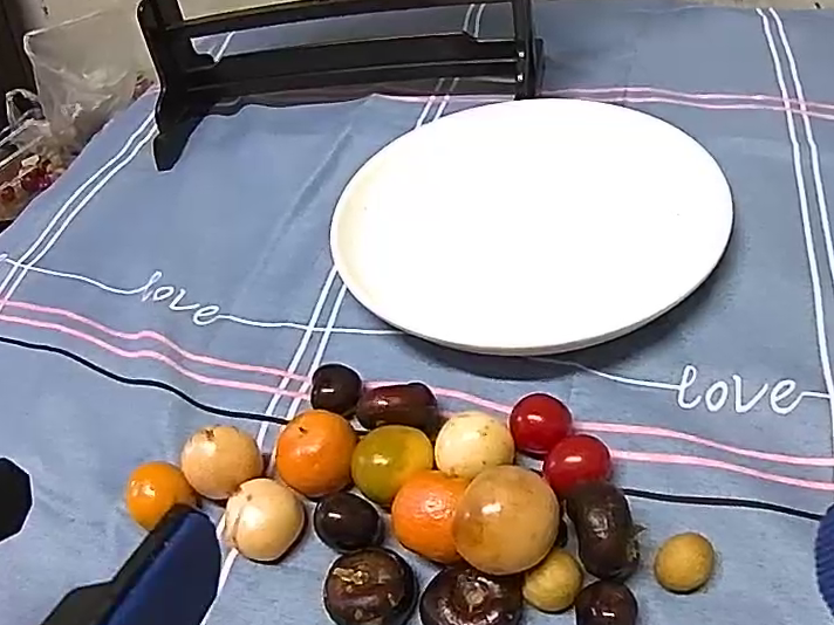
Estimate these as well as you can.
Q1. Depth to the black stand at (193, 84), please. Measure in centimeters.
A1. 62.9

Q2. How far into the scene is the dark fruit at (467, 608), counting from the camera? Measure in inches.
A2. 11.2

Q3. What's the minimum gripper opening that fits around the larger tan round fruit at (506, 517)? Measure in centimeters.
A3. 4.1

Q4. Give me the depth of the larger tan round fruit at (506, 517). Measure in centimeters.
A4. 27.4

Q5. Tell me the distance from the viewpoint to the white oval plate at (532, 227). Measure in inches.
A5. 18.8

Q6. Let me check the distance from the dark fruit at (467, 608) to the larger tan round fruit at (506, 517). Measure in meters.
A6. 0.049

